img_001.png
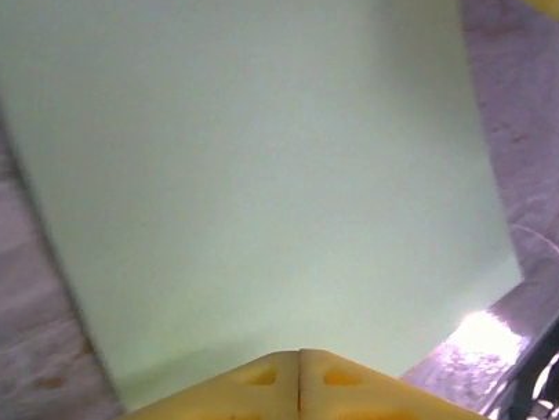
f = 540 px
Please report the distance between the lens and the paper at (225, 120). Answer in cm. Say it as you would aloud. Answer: nine centimetres
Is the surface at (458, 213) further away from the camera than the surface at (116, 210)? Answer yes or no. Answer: yes
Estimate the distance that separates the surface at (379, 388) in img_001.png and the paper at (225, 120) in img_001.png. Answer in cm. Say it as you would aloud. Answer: five centimetres
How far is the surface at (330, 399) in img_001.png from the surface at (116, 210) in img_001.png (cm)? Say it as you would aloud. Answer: four centimetres
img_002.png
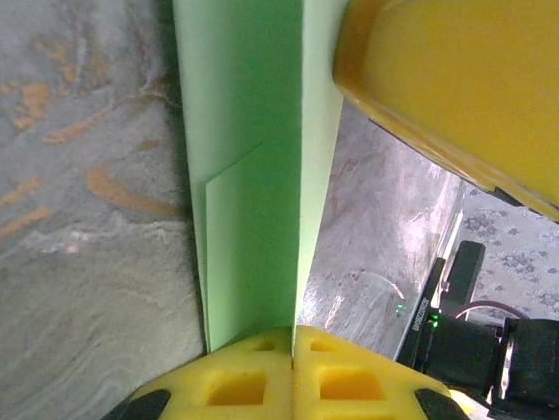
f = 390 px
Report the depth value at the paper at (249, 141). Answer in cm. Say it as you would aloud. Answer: six centimetres
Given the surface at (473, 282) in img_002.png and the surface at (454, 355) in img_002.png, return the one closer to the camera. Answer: the surface at (454, 355) in img_002.png
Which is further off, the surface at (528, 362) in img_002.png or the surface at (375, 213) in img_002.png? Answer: the surface at (528, 362) in img_002.png
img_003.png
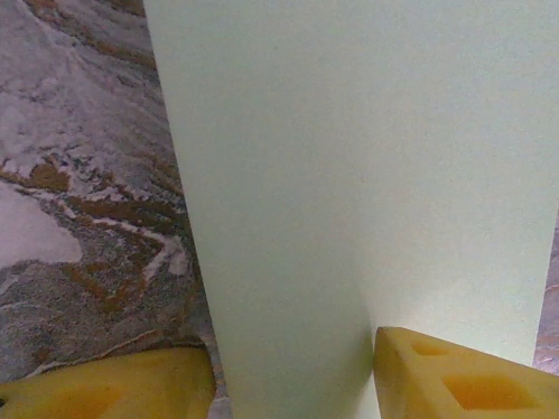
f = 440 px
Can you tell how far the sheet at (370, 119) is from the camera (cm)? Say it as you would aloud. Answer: eight centimetres
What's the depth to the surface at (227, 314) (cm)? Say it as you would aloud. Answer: nine centimetres
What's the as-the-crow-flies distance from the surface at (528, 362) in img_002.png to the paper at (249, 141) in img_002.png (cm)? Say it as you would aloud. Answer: thirty-five centimetres
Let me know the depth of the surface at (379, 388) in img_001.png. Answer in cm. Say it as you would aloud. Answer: eight centimetres
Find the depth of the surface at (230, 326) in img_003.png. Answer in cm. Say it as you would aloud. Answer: nine centimetres
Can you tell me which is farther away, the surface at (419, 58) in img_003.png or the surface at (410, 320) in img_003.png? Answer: the surface at (410, 320) in img_003.png
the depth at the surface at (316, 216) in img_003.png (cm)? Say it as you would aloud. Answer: eight centimetres
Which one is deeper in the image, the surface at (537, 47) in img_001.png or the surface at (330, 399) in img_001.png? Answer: the surface at (537, 47) in img_001.png
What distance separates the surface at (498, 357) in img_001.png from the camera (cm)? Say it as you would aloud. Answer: twenty-six centimetres
